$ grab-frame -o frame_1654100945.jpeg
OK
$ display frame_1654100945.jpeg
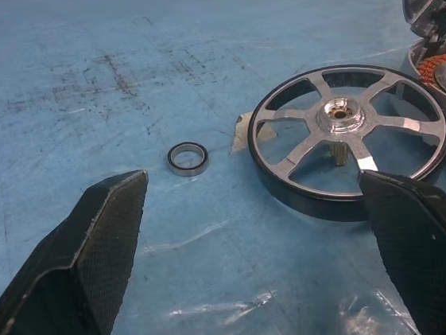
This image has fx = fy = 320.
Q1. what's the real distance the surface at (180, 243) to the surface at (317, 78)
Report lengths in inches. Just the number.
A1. 4.2

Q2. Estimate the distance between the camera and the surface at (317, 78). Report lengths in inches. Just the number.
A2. 6.3

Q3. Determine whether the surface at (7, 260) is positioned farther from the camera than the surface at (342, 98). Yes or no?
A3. No.

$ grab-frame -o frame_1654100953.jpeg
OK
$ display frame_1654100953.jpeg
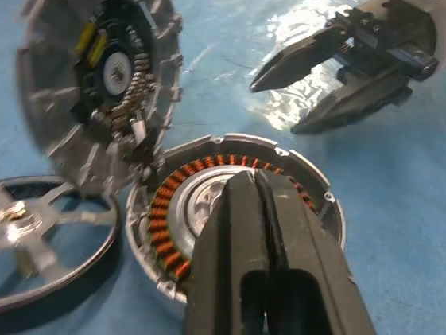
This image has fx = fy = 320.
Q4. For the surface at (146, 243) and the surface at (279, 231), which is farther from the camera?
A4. surface at (146, 243)

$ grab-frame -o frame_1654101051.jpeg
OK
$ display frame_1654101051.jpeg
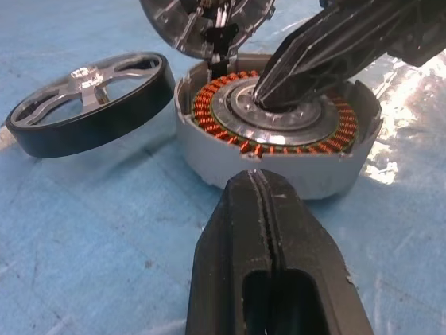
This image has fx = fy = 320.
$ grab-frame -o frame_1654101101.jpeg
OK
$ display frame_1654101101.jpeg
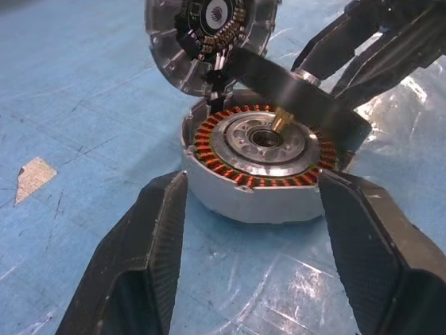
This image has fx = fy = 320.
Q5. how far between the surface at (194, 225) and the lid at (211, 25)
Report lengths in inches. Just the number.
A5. 4.3

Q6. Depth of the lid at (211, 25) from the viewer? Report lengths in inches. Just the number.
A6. 6.6

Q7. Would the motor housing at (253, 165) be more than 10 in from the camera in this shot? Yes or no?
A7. No.

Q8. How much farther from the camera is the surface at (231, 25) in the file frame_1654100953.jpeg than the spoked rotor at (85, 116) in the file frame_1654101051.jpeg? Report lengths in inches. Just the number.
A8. 9.0

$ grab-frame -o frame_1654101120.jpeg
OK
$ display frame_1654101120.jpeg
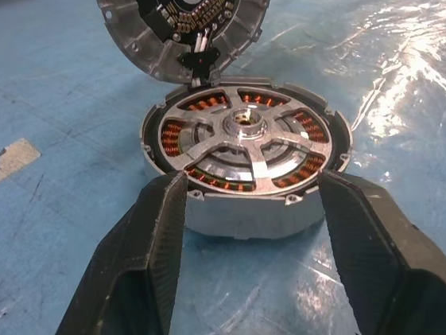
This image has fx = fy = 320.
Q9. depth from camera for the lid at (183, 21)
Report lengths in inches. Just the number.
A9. 6.0

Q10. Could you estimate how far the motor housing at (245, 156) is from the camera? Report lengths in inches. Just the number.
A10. 5.3

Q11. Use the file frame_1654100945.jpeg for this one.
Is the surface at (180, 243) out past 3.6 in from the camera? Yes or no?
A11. Yes.

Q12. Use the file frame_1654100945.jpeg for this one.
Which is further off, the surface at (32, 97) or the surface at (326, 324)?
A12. surface at (32, 97)

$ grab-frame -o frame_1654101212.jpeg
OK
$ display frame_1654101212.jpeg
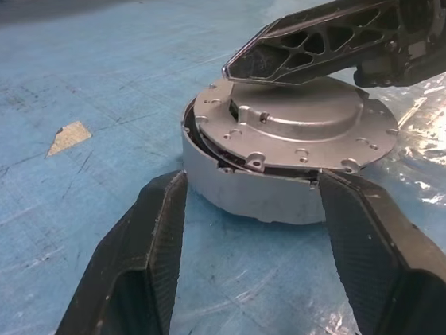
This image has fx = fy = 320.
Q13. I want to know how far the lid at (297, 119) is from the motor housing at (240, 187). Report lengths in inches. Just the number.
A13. 1.4

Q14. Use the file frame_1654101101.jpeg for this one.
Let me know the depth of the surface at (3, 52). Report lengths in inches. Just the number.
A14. 12.2

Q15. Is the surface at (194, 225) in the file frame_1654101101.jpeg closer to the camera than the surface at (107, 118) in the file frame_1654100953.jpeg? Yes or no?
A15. No.

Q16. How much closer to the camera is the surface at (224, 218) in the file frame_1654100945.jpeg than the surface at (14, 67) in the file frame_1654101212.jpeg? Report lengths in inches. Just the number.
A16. 5.9

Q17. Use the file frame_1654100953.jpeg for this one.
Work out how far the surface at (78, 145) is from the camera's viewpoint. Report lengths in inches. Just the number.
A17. 4.3

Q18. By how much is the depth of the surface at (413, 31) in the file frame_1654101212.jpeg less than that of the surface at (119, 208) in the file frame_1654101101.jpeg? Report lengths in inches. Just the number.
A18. 1.9

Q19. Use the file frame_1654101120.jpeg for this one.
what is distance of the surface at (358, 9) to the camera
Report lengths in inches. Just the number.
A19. 15.1

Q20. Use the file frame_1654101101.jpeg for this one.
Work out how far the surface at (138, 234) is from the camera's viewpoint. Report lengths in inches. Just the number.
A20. 2.7

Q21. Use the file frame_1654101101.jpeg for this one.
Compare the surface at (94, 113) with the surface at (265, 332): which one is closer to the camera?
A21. surface at (265, 332)

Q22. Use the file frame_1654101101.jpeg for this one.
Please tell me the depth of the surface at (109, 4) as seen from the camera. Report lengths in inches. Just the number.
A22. 16.3

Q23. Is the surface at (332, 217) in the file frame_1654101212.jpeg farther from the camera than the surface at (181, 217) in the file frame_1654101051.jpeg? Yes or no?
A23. No.

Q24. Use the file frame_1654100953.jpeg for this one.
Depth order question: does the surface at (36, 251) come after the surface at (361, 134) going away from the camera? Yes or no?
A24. No.

